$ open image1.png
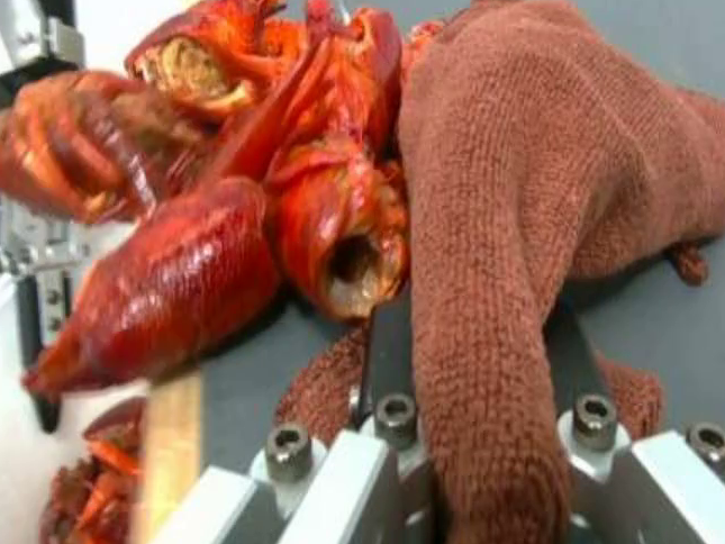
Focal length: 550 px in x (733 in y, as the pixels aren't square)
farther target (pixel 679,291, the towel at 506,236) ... Pixel 679,291.
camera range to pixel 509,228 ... 3.9 inches.
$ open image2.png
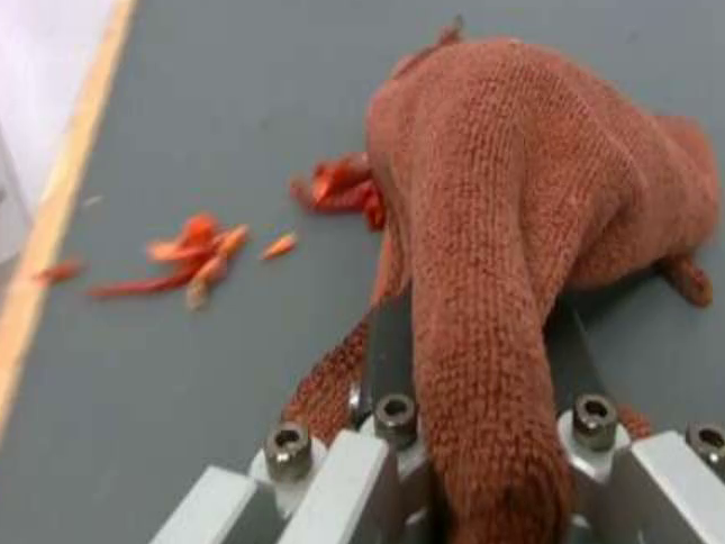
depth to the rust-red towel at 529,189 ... 4.5 inches.
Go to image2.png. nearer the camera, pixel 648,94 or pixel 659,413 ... Pixel 659,413.
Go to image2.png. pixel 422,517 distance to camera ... 3.4 inches.
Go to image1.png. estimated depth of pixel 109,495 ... 10.7 inches.
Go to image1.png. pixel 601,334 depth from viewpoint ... 5.5 inches.
